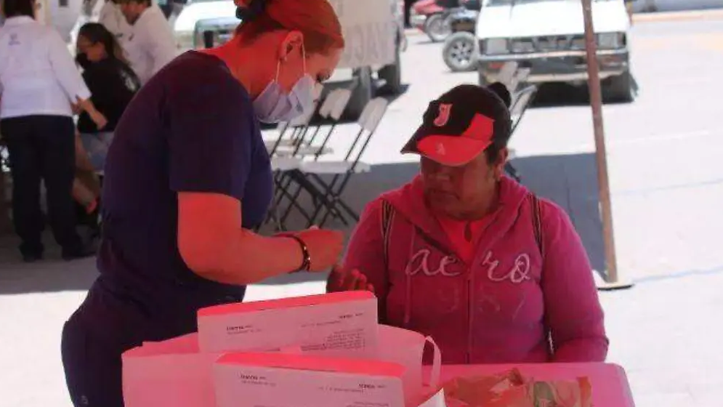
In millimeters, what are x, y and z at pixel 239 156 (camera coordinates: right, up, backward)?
(-224, 86, -2400)

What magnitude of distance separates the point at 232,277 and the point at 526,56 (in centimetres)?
1397

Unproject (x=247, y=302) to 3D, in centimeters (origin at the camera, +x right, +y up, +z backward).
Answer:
(-19, -16, -214)

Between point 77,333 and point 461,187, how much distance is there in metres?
0.94

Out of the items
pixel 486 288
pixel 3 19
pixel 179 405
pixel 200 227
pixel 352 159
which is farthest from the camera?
pixel 352 159

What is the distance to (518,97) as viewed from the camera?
9395mm

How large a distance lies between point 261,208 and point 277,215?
6738 mm

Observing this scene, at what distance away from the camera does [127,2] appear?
9.84 m

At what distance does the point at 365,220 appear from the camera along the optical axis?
3.27 m

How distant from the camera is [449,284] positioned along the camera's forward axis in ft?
10.1

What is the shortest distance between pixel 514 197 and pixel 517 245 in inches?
4.9

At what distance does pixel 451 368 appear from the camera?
8.72 ft

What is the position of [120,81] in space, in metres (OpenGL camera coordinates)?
(-1.67, 0.84, -9.05)

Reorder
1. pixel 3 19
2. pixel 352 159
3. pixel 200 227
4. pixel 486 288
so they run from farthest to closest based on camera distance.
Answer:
pixel 352 159 → pixel 3 19 → pixel 486 288 → pixel 200 227

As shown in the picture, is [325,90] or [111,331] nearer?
[111,331]

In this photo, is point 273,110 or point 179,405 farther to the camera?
point 273,110

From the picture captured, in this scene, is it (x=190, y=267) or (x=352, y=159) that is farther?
(x=352, y=159)

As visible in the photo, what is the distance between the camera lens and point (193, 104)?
7.95 feet

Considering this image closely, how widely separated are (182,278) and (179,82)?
41 centimetres

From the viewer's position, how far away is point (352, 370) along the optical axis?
178cm

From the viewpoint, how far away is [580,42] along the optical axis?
16.0 meters

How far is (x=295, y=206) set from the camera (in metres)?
9.59

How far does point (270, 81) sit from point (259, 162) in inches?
6.4
